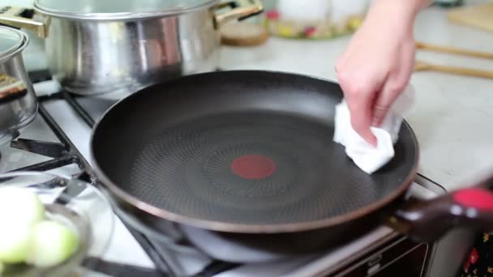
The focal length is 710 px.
Operator: Tell me the distance between the camera and the crumpled napkin. I need it in cm.
Robot: about 68.7 cm
Operator: Is the spot at pixel [225, 167] less than 39 cm from the camera? True or false?
Robot: false
Operator: Find the real distance, not the image one, between the spot at pixel [225, 167] and the crumpled napkin @ [381, 134]. I need it in cm.
Robot: about 15.6 cm
Operator: Tell me the distance from the viewpoint to the spot at pixel [147, 174]. I need it in cm.
Robot: about 69.2 cm
Operator: Along the viewing direction, how far away is the spot at pixel [379, 57]? I need it in cm.
Robot: about 64.1 cm
